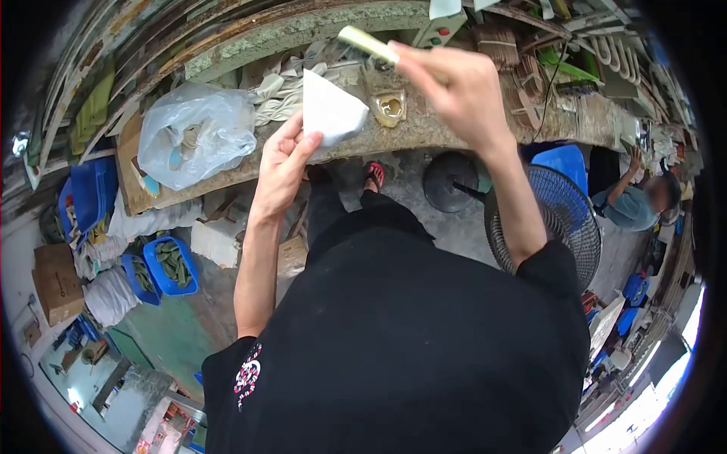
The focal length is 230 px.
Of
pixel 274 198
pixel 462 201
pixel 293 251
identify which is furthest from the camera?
pixel 462 201

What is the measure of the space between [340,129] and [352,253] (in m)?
0.167

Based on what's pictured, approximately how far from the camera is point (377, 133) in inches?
26.57

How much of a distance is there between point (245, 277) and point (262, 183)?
16.2cm

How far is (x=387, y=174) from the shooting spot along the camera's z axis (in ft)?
4.608

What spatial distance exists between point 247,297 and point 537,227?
462 mm

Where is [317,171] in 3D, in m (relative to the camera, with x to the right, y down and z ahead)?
(-0.220, -0.337, 1.324)

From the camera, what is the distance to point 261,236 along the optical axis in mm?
307

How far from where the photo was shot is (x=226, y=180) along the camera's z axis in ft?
2.376

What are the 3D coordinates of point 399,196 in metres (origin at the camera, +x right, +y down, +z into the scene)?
(0.280, -0.203, 1.450)

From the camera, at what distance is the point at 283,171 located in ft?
0.806

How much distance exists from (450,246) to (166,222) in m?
1.953

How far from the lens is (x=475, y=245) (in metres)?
1.577

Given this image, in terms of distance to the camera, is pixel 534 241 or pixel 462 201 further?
pixel 462 201

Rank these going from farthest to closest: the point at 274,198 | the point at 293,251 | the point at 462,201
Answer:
the point at 462,201 > the point at 293,251 > the point at 274,198

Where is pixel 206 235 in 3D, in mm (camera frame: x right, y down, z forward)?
(-803, 38, 1086)

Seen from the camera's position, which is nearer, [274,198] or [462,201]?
[274,198]

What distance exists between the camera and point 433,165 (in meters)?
1.356

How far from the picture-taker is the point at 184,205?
48.56 inches

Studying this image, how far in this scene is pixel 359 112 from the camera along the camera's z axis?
23.8cm

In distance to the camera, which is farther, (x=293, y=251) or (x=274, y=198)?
(x=293, y=251)

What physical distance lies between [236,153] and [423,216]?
1.222 meters

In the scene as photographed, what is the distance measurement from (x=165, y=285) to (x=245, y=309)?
203.0cm
